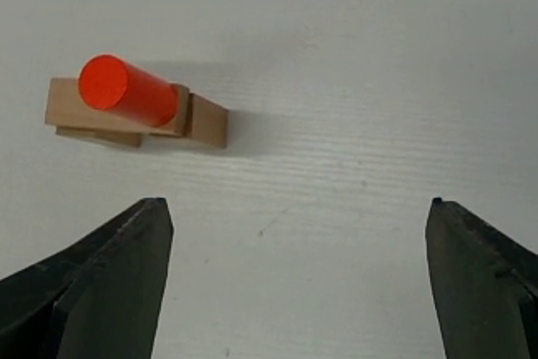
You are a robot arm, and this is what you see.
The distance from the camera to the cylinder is two hundred seventy-six millimetres.
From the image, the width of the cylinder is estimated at twenty-two millimetres.
